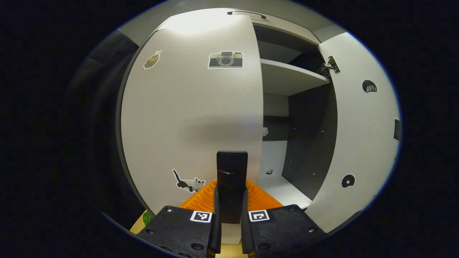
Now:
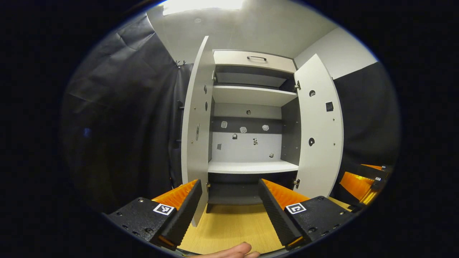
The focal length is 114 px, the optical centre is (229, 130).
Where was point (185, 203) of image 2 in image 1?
on the gripper
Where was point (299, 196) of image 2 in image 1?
on the gripper
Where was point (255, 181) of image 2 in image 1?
hidden
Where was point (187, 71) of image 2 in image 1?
hidden
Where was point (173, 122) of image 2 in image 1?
hidden
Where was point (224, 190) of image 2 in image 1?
hidden
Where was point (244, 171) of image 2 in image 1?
hidden
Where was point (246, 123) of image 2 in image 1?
hidden
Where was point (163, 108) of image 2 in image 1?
hidden
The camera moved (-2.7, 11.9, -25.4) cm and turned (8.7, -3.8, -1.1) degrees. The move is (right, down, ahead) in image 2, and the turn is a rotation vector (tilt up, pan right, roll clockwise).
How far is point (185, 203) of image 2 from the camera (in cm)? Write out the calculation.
Match in image 1: it moves with the camera, so can't triangulate
Estimated depth: about 8.4 cm
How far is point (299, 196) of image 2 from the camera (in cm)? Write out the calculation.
Match in image 1: it moves with the camera, so can't triangulate
Estimated depth: about 8.3 cm
